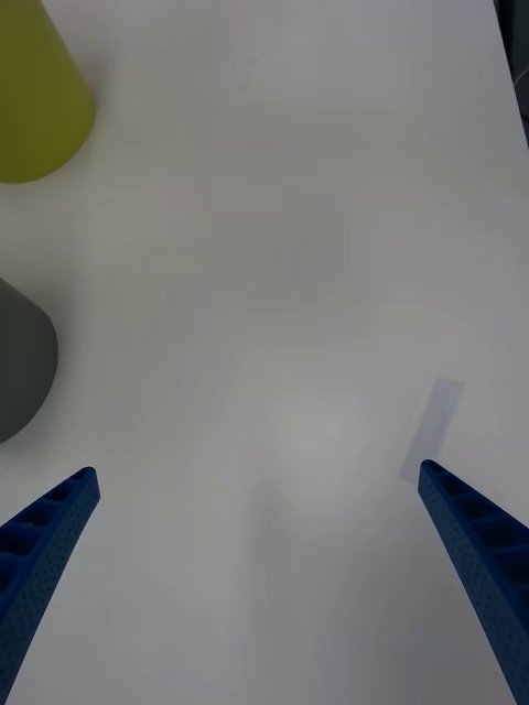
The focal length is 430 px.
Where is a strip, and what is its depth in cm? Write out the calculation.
Position in the image: (432, 427)
Opposite edges: (410, 483), (452, 379)
Span in pixels = sqrt((452 - 410)**2 + (483 - 379)**2) = 112 px
Actual span ~ 8.6 cm
Distance = focal length * actual span / span in pixels = 430 * 8.6 / 112 = 33.0 cm
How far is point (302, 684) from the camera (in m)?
0.285
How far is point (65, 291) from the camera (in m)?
0.435
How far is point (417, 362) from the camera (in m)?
0.343
